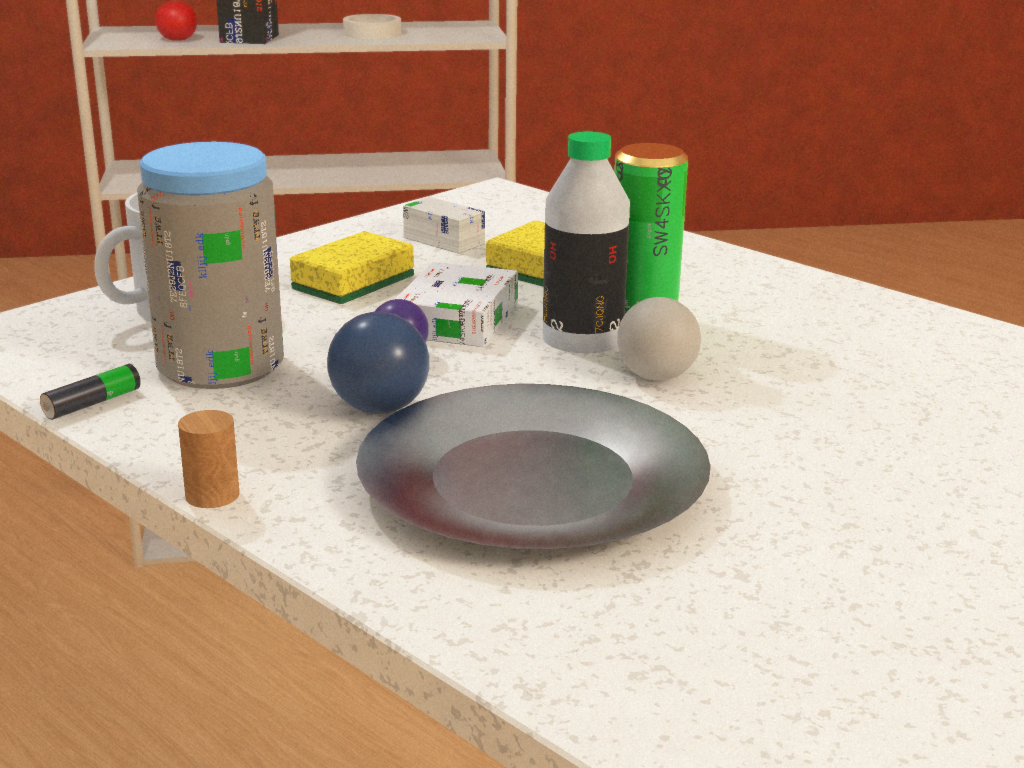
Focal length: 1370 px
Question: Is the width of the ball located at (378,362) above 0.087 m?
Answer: no

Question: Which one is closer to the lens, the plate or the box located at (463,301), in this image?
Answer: the plate

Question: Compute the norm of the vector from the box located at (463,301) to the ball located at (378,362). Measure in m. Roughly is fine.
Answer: 0.16 m

